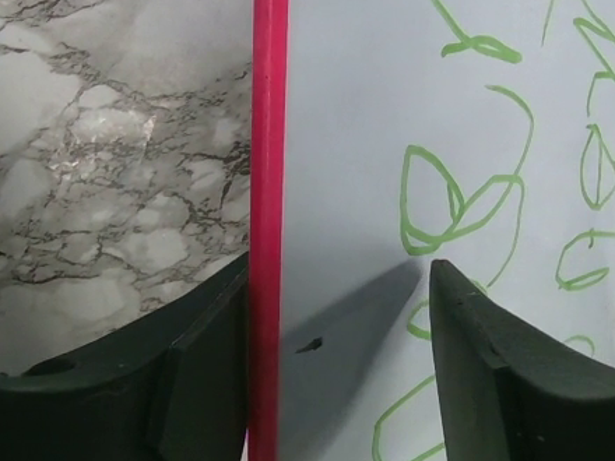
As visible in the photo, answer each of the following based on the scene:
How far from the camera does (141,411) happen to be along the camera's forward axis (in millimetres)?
72

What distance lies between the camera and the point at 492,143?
16.4cm

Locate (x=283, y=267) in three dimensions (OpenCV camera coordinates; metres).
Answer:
(-0.005, 0.008, 0.121)

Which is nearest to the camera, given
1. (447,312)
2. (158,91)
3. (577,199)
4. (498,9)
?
(447,312)

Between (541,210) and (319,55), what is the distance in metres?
0.120

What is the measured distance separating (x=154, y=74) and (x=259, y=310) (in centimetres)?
18.9

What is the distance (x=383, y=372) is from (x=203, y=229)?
0.167m

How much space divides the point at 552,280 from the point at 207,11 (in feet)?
0.665

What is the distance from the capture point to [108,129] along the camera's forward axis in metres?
0.276

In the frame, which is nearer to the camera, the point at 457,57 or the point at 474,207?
the point at 457,57

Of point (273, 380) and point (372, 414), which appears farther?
point (372, 414)

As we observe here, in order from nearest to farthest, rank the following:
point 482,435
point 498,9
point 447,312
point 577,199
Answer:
point 482,435
point 447,312
point 498,9
point 577,199

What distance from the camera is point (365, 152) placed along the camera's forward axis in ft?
0.424

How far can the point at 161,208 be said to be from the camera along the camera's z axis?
0.290 m

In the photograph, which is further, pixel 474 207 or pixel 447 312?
pixel 474 207

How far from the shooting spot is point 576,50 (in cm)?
18.6

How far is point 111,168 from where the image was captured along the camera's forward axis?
281 mm

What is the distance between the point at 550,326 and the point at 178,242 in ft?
0.614

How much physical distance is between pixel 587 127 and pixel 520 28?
6.8cm

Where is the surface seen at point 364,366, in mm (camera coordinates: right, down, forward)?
(15, 36, 147)

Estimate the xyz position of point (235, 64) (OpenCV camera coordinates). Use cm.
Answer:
(-3.6, -8.3, 27.7)

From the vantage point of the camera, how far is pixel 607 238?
244 millimetres

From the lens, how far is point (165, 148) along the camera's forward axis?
28.3 centimetres
